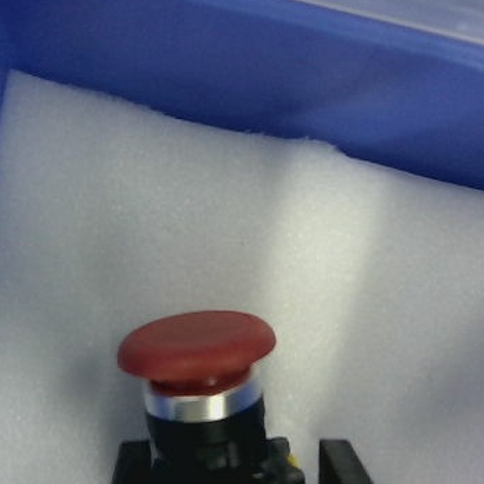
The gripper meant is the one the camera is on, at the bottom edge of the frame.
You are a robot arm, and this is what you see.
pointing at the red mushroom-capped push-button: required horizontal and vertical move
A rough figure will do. left: 0.01 meters and up: 0.04 meters
